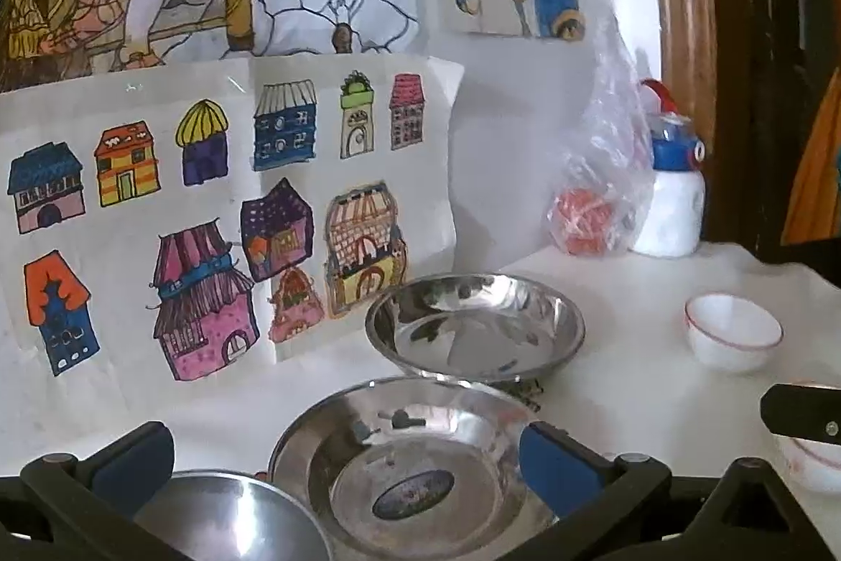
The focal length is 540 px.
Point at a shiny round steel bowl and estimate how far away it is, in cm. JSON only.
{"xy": [482, 329], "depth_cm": 41.7}
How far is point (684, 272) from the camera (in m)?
0.489
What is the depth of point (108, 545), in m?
0.064
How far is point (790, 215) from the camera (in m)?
0.705
